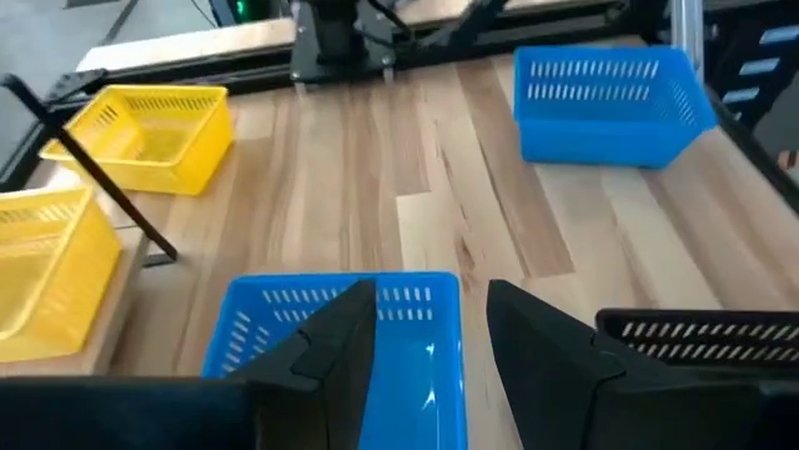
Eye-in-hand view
Using the gripper's own axes, the move from the fingertips to the black basket located at <733, 339> is 18.9 cm right, 8.9 cm down and 10.8 cm forward.
